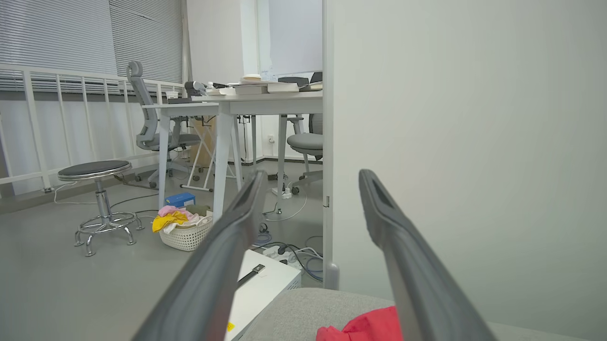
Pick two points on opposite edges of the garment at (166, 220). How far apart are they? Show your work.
True span ~ 17.2 cm
Endpoints: (152, 225), (185, 214)
Span in pixels = sqrt((185 - 152)**2 + (225 - 214)**2) = 35 px
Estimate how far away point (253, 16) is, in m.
2.644
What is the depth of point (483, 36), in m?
0.445
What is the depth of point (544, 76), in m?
0.419
